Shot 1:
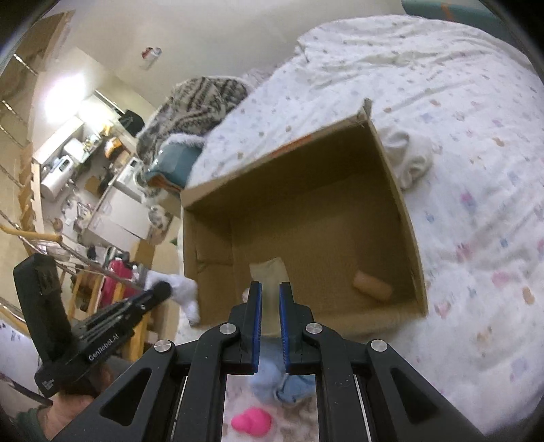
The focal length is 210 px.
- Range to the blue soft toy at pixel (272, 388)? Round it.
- about 0.18 m
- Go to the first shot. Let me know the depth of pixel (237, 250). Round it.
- about 0.37 m
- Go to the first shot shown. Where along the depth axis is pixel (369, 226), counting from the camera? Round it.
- about 0.25 m
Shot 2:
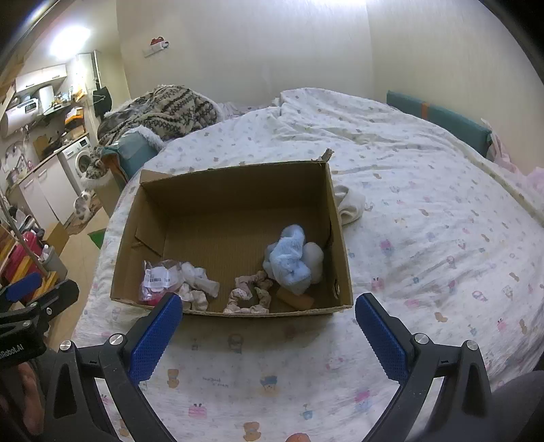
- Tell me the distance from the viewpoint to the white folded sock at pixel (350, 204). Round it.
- about 0.34 m
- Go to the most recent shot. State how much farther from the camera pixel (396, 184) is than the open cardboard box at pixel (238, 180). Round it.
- about 0.16 m
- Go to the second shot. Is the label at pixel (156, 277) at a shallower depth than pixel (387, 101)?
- yep
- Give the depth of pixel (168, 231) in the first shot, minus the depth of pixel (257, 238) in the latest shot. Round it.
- 1.79 m
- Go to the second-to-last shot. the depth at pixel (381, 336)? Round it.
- about 0.19 m
